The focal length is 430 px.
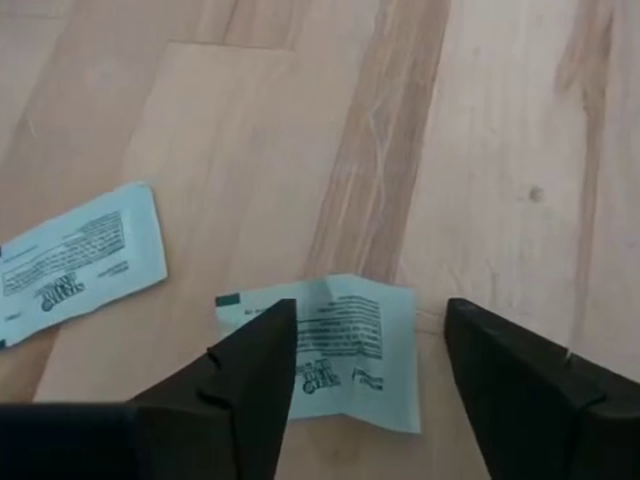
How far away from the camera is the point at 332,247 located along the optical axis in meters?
0.122

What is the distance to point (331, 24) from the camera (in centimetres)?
14.1

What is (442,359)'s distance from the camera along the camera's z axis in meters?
0.108

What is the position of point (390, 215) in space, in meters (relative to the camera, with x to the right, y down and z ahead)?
(0.020, -0.007, 0.121)

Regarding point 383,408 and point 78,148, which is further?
point 78,148

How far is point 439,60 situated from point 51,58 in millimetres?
139

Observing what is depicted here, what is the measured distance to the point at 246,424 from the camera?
65mm

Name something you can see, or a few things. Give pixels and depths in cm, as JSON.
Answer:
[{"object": "creased packet", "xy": [347, 343], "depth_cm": 11.1}]

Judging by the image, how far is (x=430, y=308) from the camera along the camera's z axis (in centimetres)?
11.2

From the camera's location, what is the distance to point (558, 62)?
123 mm

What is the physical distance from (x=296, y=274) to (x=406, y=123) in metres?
0.055

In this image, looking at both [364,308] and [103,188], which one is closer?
[364,308]

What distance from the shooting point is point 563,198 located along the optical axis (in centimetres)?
11.3

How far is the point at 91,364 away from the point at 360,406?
0.079m

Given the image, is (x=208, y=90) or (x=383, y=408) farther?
(x=208, y=90)

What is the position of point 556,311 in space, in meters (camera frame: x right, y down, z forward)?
(0.060, 0.018, 0.106)

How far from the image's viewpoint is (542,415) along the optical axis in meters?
0.065
